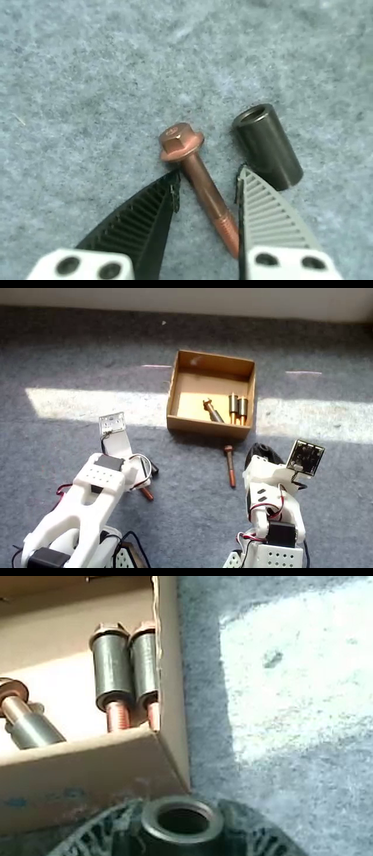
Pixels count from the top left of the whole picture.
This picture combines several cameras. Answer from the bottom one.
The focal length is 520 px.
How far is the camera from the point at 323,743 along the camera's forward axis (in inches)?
8.31

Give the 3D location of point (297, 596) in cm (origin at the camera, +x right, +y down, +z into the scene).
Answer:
(5.6, -6.0, 26.1)

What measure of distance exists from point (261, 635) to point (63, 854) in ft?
0.565

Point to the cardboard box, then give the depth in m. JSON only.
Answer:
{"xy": [0, 797], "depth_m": 0.197}

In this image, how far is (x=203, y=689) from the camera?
24.2cm

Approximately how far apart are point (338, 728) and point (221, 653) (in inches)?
2.74

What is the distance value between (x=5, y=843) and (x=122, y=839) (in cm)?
12.9

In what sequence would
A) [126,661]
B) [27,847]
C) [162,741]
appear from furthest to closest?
[126,661]
[27,847]
[162,741]

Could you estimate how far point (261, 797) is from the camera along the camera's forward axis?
205 mm

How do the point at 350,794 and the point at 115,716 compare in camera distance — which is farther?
the point at 115,716

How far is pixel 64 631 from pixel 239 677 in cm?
10.4

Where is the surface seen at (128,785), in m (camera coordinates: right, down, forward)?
(-0.021, 0.026, 0.197)

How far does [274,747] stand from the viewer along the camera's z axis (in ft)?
0.708

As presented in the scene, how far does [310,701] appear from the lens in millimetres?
224

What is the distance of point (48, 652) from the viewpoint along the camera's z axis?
0.280m

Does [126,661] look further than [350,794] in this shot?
Yes

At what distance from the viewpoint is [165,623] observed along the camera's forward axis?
8.61 inches

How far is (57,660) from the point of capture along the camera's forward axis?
27.5 cm
